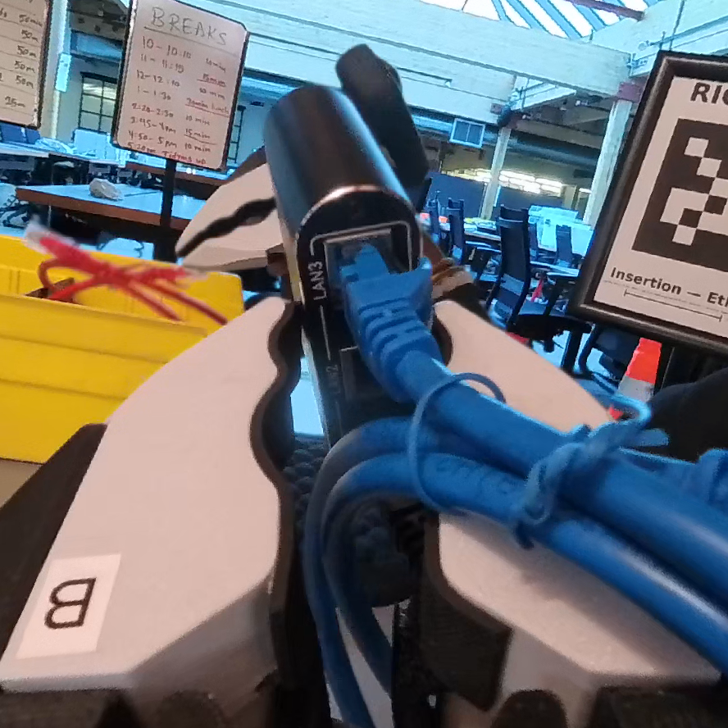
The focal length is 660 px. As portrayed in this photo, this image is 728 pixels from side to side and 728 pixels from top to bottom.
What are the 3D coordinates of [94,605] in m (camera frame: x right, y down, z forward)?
(-0.028, 0.025, 0.069)

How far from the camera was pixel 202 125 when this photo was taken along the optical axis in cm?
149.8

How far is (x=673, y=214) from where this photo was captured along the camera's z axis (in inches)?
28.28

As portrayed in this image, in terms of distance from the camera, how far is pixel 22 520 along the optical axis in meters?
0.08

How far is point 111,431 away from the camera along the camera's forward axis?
9.3cm

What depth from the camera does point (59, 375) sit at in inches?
14.74

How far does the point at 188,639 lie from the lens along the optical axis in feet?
0.22

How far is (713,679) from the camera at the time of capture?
2.46 inches

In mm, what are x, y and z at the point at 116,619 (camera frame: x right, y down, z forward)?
(-25, 26, 68)

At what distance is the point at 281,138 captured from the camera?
0.14 metres

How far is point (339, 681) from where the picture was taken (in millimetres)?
118
